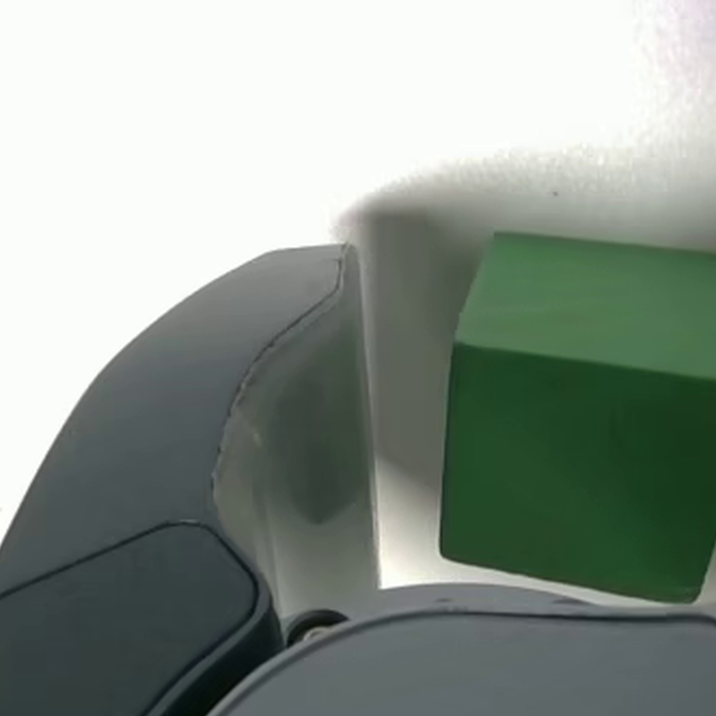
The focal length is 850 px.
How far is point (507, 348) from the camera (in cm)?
11.1
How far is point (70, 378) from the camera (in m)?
0.19
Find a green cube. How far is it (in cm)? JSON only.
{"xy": [602, 393], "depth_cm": 10.8}
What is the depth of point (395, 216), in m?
0.15
